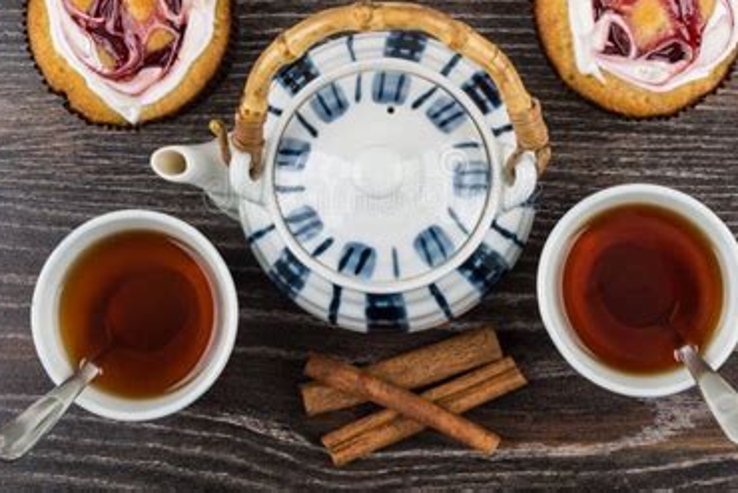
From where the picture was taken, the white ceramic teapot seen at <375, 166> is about 64.7cm away.
